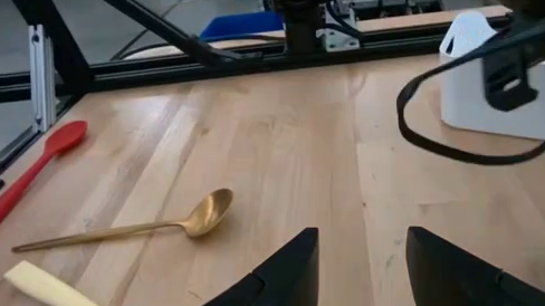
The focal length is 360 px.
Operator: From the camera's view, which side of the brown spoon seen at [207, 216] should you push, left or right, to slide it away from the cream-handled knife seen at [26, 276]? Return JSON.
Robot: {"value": "left"}
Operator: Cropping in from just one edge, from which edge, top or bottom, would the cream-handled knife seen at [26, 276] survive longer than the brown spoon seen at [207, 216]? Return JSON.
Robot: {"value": "top"}
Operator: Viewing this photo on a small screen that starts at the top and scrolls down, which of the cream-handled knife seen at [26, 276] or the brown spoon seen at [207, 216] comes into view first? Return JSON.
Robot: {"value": "the brown spoon"}
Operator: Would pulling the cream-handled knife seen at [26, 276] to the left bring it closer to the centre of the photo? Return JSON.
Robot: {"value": "no"}
